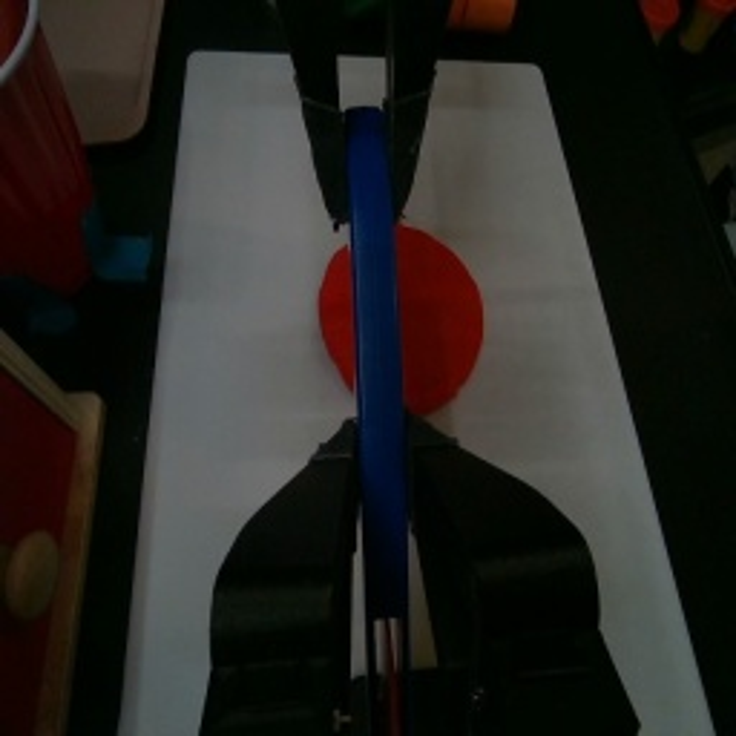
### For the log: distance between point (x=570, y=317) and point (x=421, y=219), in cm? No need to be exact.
10 cm

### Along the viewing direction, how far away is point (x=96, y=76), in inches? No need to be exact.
12 in

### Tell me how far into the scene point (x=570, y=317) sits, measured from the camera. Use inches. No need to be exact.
11 in

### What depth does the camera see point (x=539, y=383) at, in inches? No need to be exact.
10 in

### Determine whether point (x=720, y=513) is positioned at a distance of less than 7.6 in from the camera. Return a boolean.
false

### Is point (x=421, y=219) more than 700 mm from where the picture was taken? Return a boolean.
false

